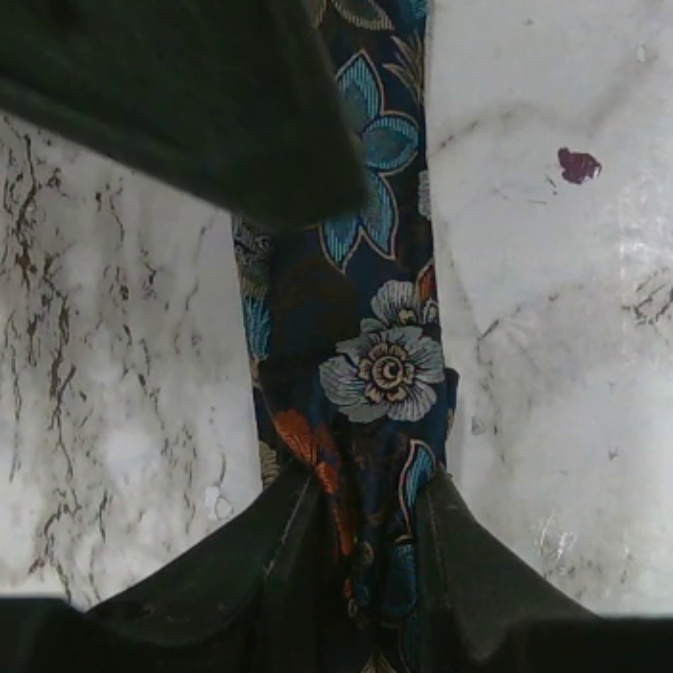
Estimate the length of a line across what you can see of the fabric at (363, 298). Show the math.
Actual span ≈ 3.9 cm
Edges: (244, 305), (435, 295)
Span in the image = √((435 − 244)² + (305 − 295)²) = 191 px
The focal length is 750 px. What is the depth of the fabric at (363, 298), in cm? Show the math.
Distance from the camera = focal length × actual span / span in the image = 750 × 3.9 / 191 = 15.3 cm
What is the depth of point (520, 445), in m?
0.160
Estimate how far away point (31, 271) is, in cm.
16.3
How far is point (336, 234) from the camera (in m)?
0.149
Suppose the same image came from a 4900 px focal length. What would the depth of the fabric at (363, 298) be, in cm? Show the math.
Distance from the camera = focal length × actual span / span in the image = 4900 × 3.9 / 191 = 100.1 cm
